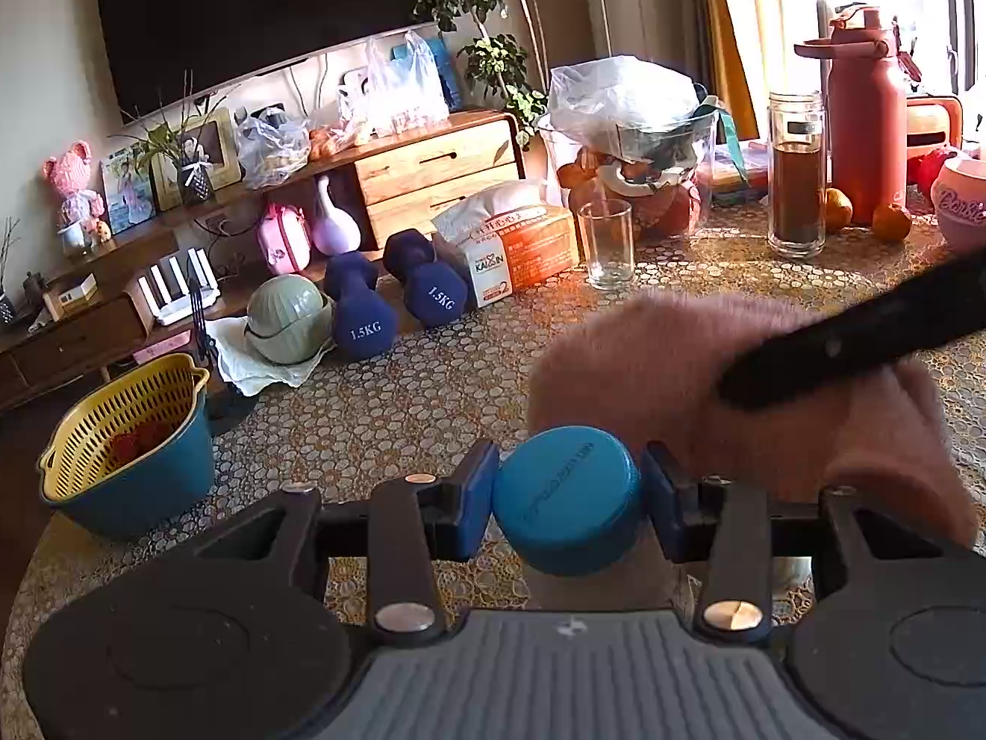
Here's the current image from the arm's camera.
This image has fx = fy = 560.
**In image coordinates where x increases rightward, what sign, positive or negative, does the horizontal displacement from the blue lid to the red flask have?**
positive

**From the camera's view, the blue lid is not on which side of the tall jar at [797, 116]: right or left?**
right

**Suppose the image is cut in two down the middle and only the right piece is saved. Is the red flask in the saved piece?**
yes

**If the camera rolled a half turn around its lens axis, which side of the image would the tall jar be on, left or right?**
left

